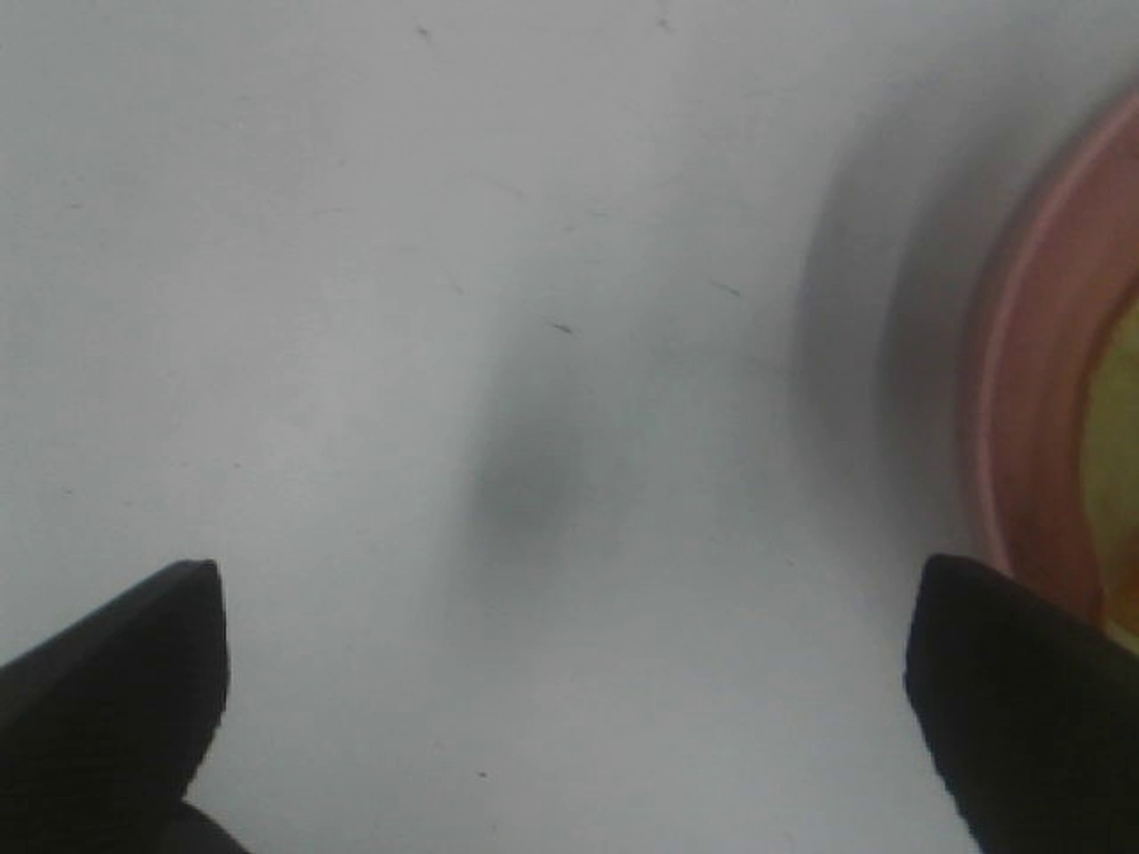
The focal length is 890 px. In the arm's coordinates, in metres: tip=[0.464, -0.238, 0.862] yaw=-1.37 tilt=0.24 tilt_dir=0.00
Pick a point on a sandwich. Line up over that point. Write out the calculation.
Sandwich: at (1125, 463)
Going straight down, the gripper lands at: (539, 455)
Gap right in the picture ≈ 0.136 m
Gap up in the picture ≈ 0.004 m
Picture right, in the arm's axes = (cos(yaw), sin(yaw)) = (cos(-1.37), sin(-1.37)) = (0.199, -0.980)
Picture up, in the arm's axes = (-sin(yaw), cos(yaw)) = (0.980, 0.199)
Move = gap right * picture right + gap up * picture up = 0.136 * (0.199, -0.980) + 0.004 * (0.980, 0.199) = (0.031, -0.132) m
Goal = tip + move = (0.464, -0.238) + (0.031, -0.132) = (0.495, -0.370) m
Length of the move = sqrt(0.031^2 + (-0.132)^2) = 0.136 m
Already lined up (within 0.02 m)? 0.136 >= 0.02, so no
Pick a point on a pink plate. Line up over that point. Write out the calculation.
Pink plate: at (1006, 410)
Going straight down, the gripper lands at: (539, 455)
Gap right in the picture ≈ 0.116 m
Gap up in the picture ≈ 0.014 m
Picture right, in the arm's axes = (cos(yaw), sin(yaw)) = (cos(-1.37), sin(-1.37)) = (0.199, -0.980)
Picture up, in the arm's axes = (-sin(yaw), cos(yaw)) = (0.980, 0.199)
Move = gap right * picture right + gap up * picture up = 0.116 * (0.199, -0.980) + 0.014 * (0.980, 0.199) = (0.037, -0.111) m
Goal = tip + move = (0.464, -0.238) + (0.037, -0.111) = (0.501, -0.349) m
Length of the move = sqrt(0.037^2 + (-0.111)^2) = 0.117 m
Already lined up (within 0.02 m)? 0.117 >= 0.02, so no
